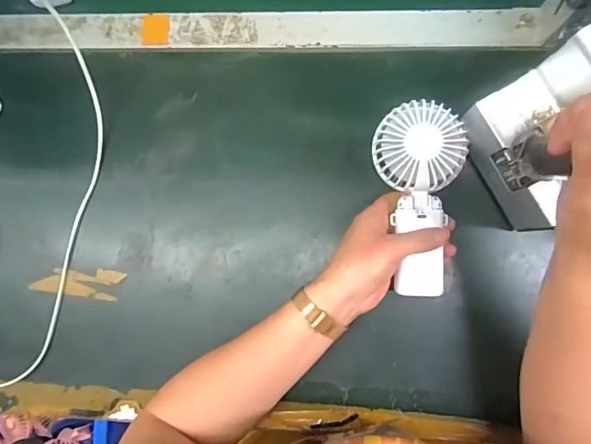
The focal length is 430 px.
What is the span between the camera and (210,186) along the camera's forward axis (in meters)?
0.464

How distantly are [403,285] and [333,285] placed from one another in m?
0.074

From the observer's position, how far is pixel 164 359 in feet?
1.503

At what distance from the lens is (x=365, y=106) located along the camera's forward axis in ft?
1.530

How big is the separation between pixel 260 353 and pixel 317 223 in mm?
149

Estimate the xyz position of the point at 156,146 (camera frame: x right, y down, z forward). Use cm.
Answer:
(-15.1, -8.2, 47.3)

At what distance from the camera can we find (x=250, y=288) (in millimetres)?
452

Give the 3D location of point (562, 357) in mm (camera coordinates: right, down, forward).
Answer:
(197, 100, 317)

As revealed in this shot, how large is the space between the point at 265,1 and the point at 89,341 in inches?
24.48

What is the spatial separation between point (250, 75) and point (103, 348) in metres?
0.330

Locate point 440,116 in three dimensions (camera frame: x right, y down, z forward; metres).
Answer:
(0.134, -0.097, 0.397)

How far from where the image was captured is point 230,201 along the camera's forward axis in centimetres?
46.4

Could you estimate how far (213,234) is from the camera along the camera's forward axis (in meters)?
0.463

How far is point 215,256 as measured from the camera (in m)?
0.461

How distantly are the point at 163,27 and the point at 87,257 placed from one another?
263 mm

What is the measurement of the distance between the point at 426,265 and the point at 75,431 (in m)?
0.677

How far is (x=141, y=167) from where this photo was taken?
18.63 inches

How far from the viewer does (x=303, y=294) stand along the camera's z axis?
392 mm
